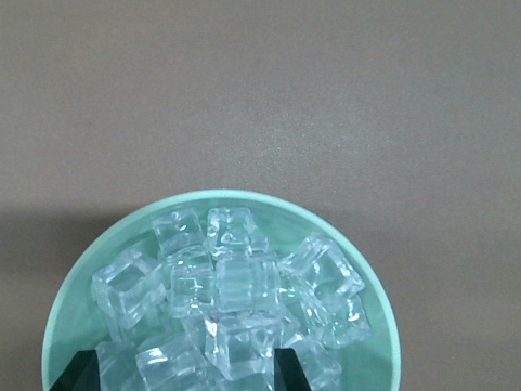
### How far apart are the fingertips and the bowl @ <70, 310> in inches?
It's 2.0 in.

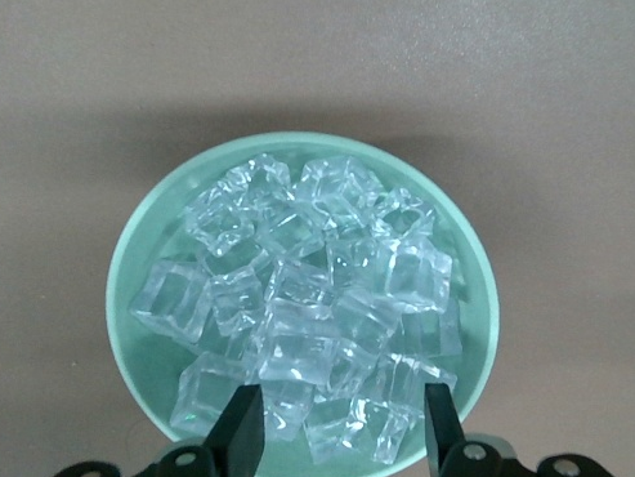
### How far apart are the fingertips and the pale green bowl @ <121, 289> in inches?
It's 3.4 in.

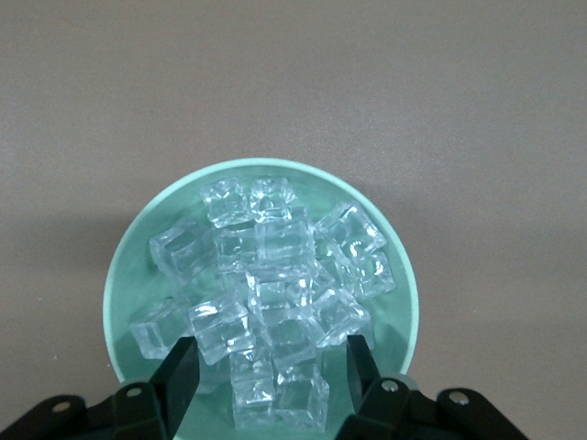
### How far apart are the fingertips and the ice @ <271, 293> in inches?
It's 1.0 in.

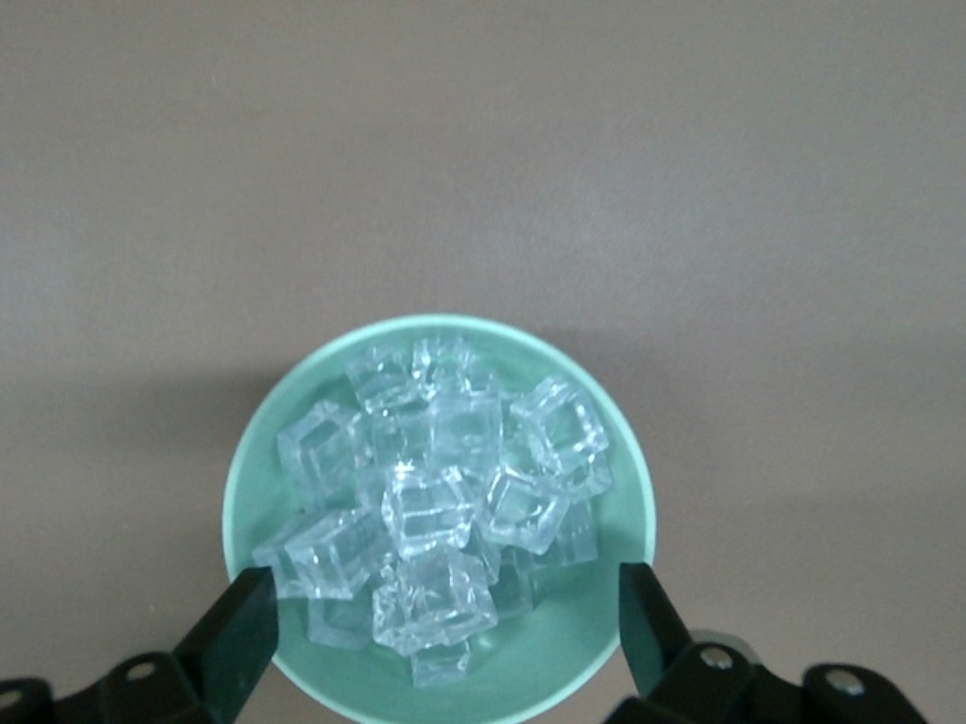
### How far apart are the fingertips and the ice @ <438, 521> in inches?
It's 1.2 in.

